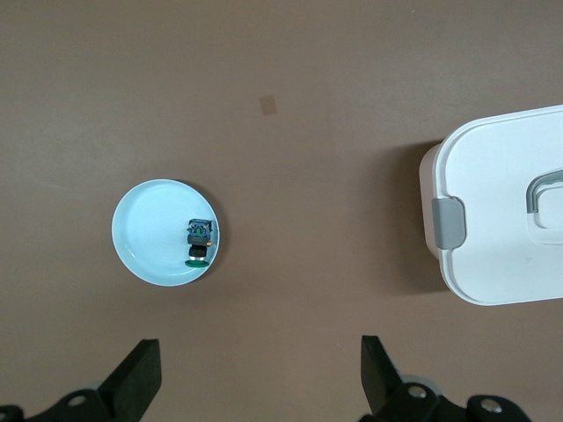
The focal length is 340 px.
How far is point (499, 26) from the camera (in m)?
0.521
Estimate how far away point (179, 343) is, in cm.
62.4
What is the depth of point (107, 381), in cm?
11.6
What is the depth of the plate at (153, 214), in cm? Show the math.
Actual size ≈ 18.4 cm
Opposite edges: (165, 179), (165, 286)
Apparent size = 286 − 179 = 107 px
Distance from the camera = focal length × actual size ÷ apparent size = 340 × 18.4 ÷ 107 = 58.5 cm
